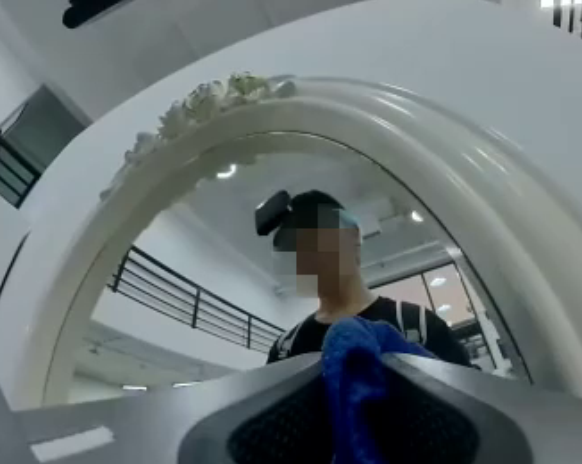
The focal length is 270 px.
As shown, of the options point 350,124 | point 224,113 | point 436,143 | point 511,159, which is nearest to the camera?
point 511,159

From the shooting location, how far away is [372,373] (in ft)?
0.310

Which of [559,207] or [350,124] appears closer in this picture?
[559,207]

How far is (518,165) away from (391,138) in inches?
2.94

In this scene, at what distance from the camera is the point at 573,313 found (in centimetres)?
6.2

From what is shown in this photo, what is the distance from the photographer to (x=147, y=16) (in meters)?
2.920

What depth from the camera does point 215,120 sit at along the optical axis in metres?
0.299

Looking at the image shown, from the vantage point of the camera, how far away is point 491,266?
95mm

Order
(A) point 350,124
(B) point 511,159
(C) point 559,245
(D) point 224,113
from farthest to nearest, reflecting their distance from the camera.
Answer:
(D) point 224,113
(A) point 350,124
(B) point 511,159
(C) point 559,245

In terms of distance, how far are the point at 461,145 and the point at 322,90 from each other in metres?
0.135

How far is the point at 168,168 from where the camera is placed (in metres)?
0.342

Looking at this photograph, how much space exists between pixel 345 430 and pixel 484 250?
0.094 meters

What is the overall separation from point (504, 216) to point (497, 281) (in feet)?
0.093

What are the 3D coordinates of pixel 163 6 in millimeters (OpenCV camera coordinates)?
(-1803, -2808, 2844)

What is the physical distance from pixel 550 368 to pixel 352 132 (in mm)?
178

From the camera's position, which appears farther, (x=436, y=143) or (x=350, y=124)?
(x=350, y=124)

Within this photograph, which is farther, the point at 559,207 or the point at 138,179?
the point at 138,179

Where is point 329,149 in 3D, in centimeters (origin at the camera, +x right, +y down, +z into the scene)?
(3.0, -6.9, 21.8)

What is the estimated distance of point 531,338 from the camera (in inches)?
2.95

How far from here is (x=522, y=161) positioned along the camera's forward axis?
9.2 centimetres

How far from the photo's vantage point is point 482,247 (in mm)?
100

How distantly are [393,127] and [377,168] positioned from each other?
33 millimetres

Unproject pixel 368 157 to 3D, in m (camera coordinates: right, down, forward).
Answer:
(0.052, -0.051, 0.177)
